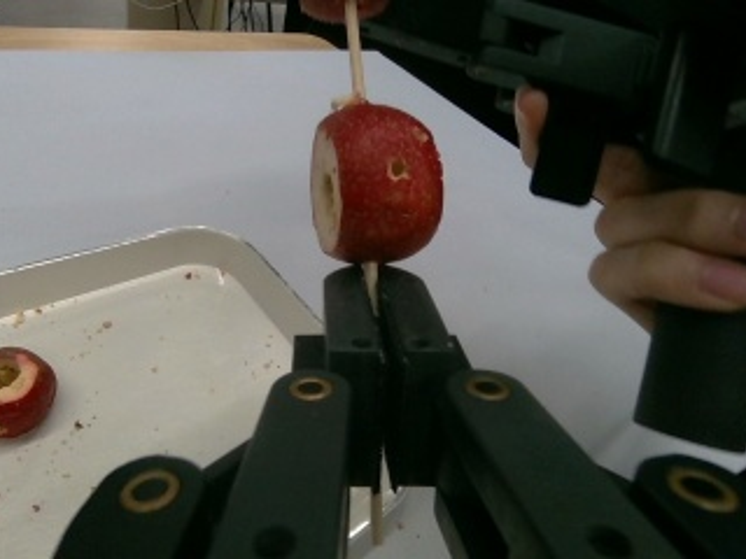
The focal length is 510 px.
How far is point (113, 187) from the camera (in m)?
0.28
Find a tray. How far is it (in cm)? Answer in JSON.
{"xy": [162, 317], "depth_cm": 21.4}
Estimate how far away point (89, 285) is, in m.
0.21
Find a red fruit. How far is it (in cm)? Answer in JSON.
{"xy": [3, 387], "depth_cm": 15.7}
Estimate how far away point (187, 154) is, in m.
0.32
